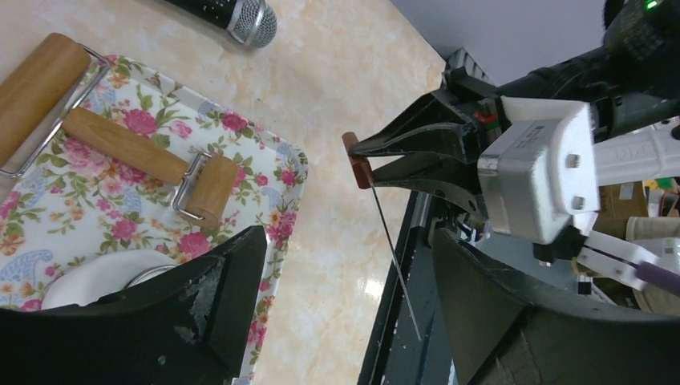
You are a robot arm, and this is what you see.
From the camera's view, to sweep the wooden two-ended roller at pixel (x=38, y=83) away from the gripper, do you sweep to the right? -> No.
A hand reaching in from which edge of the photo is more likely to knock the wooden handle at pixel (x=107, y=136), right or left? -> Left.
